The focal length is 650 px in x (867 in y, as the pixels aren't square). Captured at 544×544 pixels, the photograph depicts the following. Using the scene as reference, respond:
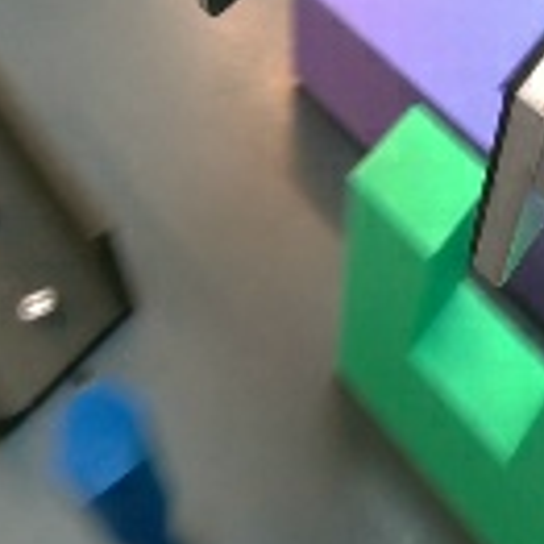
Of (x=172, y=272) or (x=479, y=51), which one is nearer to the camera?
(x=479, y=51)

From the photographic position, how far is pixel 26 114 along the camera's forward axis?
264mm

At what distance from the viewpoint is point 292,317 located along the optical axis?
0.281 meters

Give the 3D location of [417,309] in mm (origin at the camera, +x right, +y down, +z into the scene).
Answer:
(44, 8, 196)

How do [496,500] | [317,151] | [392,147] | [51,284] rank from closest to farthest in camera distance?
[392,147]
[496,500]
[51,284]
[317,151]

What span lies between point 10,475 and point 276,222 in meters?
0.134

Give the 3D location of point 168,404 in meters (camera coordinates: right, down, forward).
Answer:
(-0.041, 0.040, 0.268)

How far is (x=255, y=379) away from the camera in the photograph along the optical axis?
0.888 feet

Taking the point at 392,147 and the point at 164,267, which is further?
the point at 164,267

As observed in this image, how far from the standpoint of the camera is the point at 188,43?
346 mm

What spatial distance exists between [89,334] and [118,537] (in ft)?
0.356

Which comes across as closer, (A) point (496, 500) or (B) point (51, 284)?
(A) point (496, 500)

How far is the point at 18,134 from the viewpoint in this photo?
278 millimetres

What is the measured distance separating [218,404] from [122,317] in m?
0.051

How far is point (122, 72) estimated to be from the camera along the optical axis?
33.9 cm

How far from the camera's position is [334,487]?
0.252 meters

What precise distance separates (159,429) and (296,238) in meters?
0.087

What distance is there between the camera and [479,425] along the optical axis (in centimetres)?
20.3

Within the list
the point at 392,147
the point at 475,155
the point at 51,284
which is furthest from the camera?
the point at 51,284

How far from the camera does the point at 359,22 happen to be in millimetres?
274

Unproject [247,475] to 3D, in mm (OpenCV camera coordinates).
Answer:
(-9, 59, 256)

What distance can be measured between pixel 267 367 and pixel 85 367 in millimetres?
76

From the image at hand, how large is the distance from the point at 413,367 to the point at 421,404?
16mm
